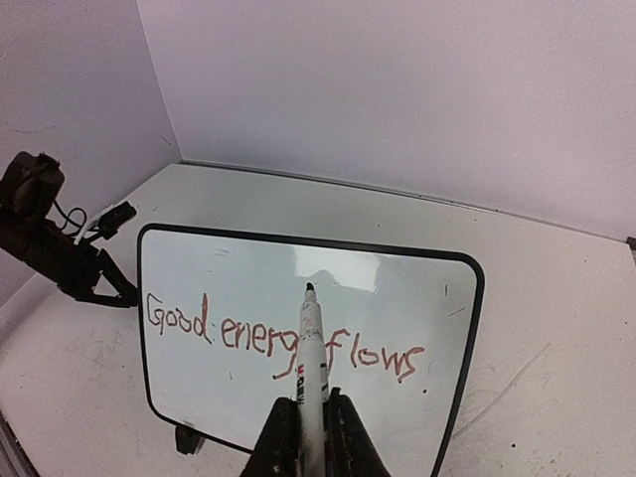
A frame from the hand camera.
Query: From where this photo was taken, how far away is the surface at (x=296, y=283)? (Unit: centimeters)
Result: approximately 24.8 centimeters
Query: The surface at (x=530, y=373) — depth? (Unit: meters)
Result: approximately 0.321 meters
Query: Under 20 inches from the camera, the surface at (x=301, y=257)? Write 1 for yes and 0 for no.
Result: 1
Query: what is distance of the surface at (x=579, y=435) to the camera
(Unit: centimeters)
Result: approximately 24.7 centimeters
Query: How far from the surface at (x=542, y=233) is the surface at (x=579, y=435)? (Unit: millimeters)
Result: approximately 346 millimeters
